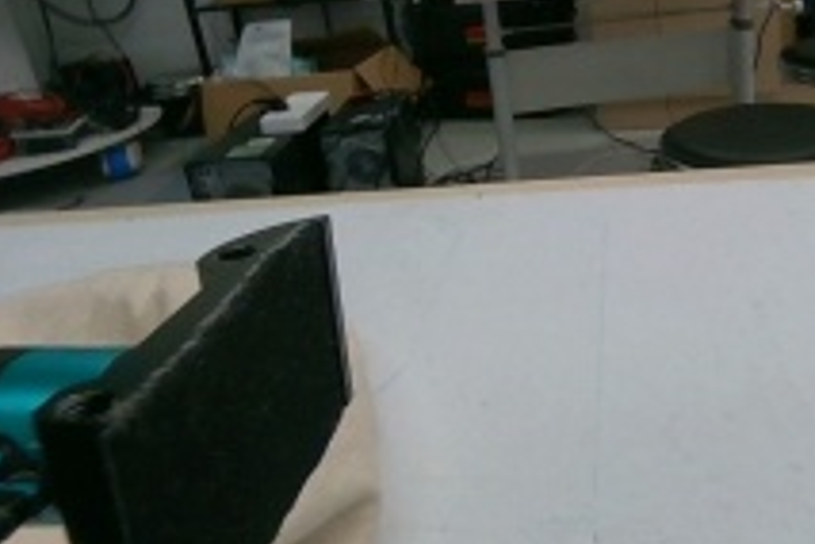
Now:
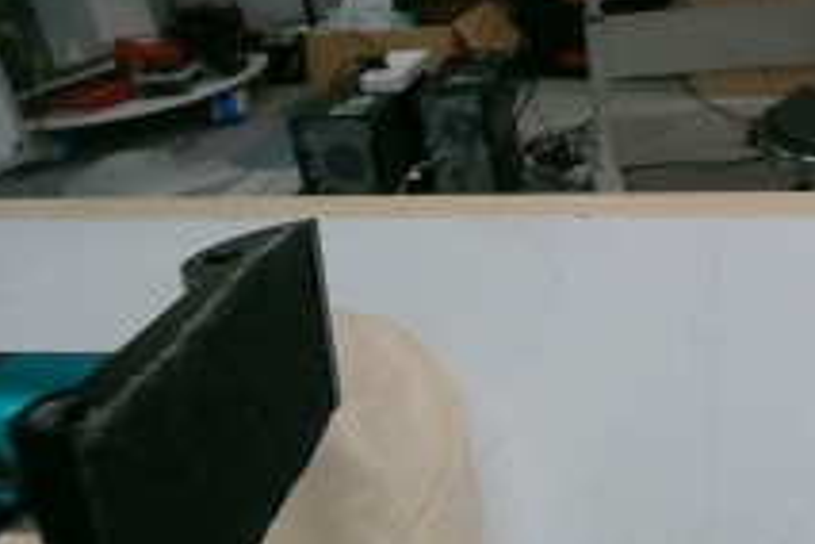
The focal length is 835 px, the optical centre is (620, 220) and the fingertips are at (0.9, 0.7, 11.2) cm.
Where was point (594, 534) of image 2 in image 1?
[488, 438]
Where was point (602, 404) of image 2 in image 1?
[496, 340]
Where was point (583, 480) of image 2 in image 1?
[477, 399]
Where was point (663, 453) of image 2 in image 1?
[553, 373]
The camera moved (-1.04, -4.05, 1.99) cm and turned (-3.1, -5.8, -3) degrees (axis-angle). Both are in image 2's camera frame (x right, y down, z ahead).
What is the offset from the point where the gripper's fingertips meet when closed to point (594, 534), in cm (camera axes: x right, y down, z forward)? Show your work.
In image 1: (488, 438)
Lens distortion: small
Corrected for the turn = (488, 438) rotated by (3.1, 5.8, 3) degrees = (565, 383)
Parallax in y = 383 - 534 = -151 px
Pixels from centre = 383 - 220 = 163 px
Depth = (focal length × move down - pixels from centre × move ahead) / parallax = (835 × (-4.05) - 163 × 1.99) / (-151) = (-3381.75 - 324.37) / (-151) = -3706.12 / (-151) = 24.5 cm
Right of the camera = (x - centre x) × depth / focal length = (594 - 620) × 24.5 / 835 = -0.8 cm
Down from the camera = (y - centre y) × depth / focal length = (534 - 220) × 24.5 / 835 = 9.2 cm
From the fingertips = (right, down, depth) - fingertips = (-0.8, 9.2, 24.5) - (0.9, 0.7, 11.2) = (-1.7, 8.5, 13.3) cm
Would the fingertips close on that exact spot? no
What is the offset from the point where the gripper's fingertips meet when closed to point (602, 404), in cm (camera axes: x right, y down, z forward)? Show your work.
In image 1: (496, 340)
Lens distortion: small
Corrected for the turn = (496, 340) rotated by (3.1, 5.8, 3) degrees = (577, 289)
Parallax in y = 289 - 404 = -115 px
Pixels from centre = 289 - 220 = 69 px
Depth = (focal length × move down - pixels from centre × move ahead) / parallax = (835 × (-4.05) - 69 × 1.99) / (-115) = (-3381.75 - 137.31) / (-115) = -3519.06 / (-115) = 30.6 cm
Right of the camera = (x - centre x) × depth / focal length = (602 - 620) × 30.6 / 835 = -0.7 cm
Down from the camera = (y - centre y) × depth / focal length = (404 - 220) × 30.6 / 835 = 6.7 cm
From the fingertips = (right, down, depth) - fingertips = (-0.7, 6.7, 30.6) - (0.9, 0.7, 11.2) = (-1.6, 6.0, 19.4) cm
Would the fingertips close on that exact spot? no
